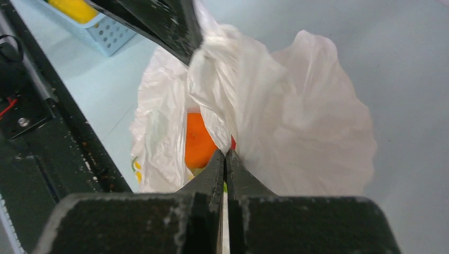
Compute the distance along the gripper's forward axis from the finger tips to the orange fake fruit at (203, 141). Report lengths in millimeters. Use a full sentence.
The along-axis distance from the fingertips to the orange fake fruit at (203, 141) works out to 13 millimeters.
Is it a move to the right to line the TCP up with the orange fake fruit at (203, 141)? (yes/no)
No.
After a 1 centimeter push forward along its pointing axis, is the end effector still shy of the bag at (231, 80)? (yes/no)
Yes.
